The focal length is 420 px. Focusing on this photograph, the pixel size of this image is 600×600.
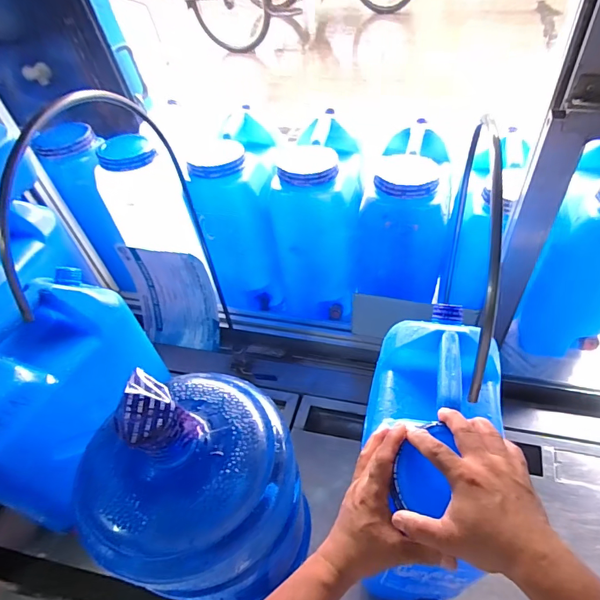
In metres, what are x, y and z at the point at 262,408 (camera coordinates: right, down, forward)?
(-0.045, 0.142, 0.536)

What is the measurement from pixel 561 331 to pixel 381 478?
74.4 centimetres

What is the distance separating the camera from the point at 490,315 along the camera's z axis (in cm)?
29.7

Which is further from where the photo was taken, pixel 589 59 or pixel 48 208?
pixel 48 208

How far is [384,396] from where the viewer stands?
554mm

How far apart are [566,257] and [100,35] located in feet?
3.835

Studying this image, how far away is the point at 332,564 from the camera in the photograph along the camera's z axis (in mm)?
375

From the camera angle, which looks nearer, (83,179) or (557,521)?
(557,521)

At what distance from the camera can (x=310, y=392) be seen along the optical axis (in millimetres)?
978

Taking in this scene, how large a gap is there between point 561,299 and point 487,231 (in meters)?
0.246

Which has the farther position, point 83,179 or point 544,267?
point 83,179

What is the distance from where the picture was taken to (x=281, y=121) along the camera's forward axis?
1.112 meters

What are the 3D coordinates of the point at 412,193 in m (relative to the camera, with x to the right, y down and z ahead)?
(0.212, -0.192, 0.780)

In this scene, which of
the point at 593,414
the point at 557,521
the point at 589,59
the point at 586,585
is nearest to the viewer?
the point at 586,585

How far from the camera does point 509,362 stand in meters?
0.993

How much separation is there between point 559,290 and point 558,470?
377 mm

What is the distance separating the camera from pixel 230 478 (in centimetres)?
46.2

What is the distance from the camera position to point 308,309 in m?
1.085

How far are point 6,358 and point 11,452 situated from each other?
0.134 m

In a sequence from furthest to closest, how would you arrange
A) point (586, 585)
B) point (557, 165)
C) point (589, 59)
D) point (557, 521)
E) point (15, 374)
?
point (557, 521)
point (15, 374)
point (557, 165)
point (589, 59)
point (586, 585)

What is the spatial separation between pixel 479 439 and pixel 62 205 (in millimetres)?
1028

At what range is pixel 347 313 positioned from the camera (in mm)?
1088

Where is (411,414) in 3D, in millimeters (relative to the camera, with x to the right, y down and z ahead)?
(145, 149, 516)
